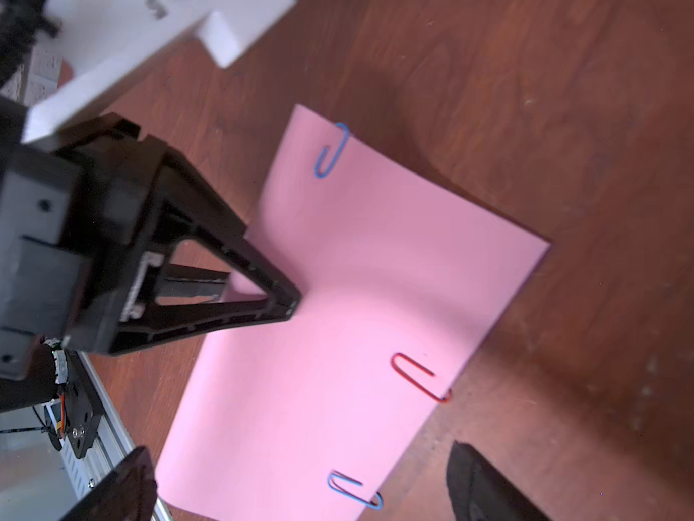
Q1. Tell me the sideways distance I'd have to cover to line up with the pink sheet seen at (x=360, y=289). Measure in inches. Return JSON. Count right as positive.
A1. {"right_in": 1.0}

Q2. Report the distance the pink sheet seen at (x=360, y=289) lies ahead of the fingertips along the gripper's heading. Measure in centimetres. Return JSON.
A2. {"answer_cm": 8.1}

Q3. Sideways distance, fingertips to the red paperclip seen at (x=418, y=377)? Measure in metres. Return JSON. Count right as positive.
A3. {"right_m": 0.049}

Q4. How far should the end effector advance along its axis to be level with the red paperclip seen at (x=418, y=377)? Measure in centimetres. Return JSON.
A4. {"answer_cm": 5.3}

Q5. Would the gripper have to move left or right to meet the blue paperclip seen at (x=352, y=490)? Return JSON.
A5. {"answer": "right"}

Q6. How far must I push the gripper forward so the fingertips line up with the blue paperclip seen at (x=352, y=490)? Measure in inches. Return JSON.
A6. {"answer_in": 1.7}

